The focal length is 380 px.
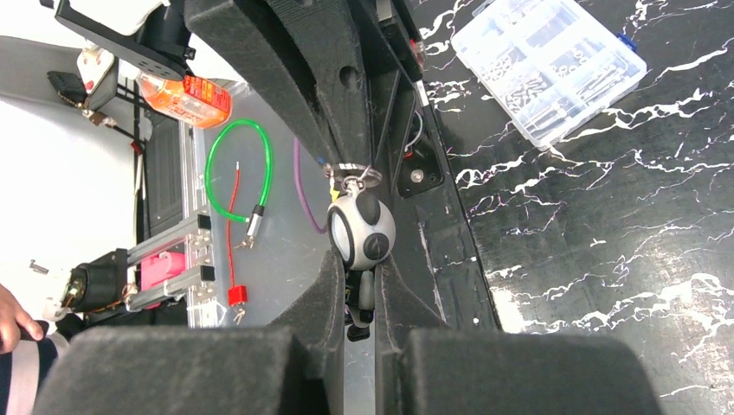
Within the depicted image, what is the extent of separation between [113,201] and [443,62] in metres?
2.326

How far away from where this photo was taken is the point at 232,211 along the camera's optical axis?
742 millimetres

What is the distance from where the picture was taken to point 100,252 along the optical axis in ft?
6.869

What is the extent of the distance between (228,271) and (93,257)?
1.839 meters

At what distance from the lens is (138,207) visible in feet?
7.584

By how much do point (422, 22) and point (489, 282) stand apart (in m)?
0.417

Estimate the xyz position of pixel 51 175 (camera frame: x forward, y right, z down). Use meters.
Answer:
(1.967, -1.676, -0.192)

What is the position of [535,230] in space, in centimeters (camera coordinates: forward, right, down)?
(45.6, 20.5, 2.3)

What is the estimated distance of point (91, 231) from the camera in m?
2.077

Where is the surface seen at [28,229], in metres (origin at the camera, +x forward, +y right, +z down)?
(1.833, -1.677, 0.090)

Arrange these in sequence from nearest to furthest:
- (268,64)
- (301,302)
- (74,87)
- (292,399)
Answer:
(292,399) < (301,302) < (268,64) < (74,87)

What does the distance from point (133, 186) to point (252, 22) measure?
263.8cm

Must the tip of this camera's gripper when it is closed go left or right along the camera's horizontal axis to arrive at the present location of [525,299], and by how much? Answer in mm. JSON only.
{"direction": "right", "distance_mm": 197}

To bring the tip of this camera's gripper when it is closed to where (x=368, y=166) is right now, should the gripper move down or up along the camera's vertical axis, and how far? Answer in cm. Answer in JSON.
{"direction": "up", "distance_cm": 3.6}

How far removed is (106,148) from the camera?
2.244 m

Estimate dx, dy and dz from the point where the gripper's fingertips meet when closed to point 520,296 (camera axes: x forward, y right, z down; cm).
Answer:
(30.2, 19.2, 8.5)

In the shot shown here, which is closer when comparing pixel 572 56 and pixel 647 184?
pixel 647 184

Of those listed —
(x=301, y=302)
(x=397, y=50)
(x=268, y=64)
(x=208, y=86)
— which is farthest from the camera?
(x=208, y=86)

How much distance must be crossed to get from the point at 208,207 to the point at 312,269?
1.019ft

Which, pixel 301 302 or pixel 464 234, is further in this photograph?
pixel 464 234

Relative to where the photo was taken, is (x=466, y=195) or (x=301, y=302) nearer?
(x=301, y=302)

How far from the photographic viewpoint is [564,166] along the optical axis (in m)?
0.453

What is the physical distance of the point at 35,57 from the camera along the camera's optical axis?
1.983 metres

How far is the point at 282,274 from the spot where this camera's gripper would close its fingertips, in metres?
0.528

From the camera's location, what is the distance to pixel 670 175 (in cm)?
39.8

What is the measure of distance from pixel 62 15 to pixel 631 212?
23.47 inches

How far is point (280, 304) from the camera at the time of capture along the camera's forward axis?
641mm
